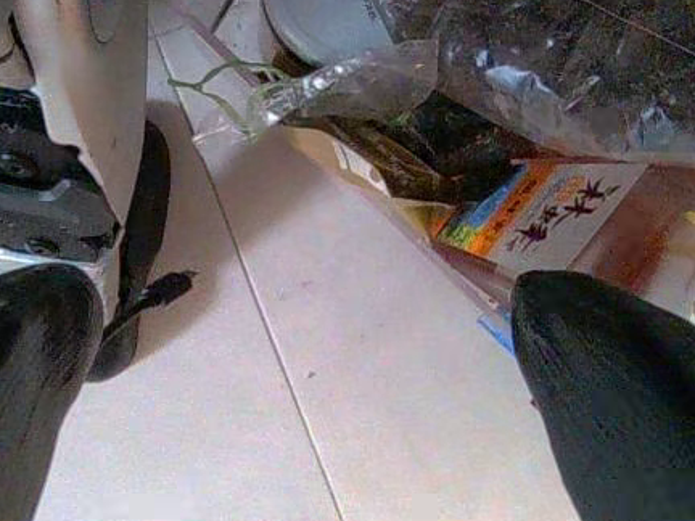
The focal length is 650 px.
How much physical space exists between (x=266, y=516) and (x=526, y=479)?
0.222 m

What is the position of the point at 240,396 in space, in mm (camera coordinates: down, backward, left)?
(115, -550, 91)

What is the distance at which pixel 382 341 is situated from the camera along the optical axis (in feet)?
1.835

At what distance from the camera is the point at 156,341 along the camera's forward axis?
0.539 metres

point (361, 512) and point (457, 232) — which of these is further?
point (361, 512)

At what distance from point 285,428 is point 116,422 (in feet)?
0.466

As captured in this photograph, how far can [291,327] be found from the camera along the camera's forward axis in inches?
21.75

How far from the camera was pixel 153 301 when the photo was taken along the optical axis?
0.523 metres

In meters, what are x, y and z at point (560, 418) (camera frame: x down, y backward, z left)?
(0.021, -0.092, -0.028)

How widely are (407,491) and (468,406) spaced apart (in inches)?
3.51

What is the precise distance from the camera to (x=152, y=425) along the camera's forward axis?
0.541 metres

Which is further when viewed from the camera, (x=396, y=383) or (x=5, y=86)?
(x=396, y=383)

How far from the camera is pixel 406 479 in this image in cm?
56.7

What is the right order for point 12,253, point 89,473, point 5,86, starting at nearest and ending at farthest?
point 5,86 → point 12,253 → point 89,473

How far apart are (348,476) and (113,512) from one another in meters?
0.201

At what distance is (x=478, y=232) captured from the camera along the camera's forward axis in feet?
1.029

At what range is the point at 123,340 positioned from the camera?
49.4 centimetres

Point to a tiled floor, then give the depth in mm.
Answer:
[300,496], 560 mm
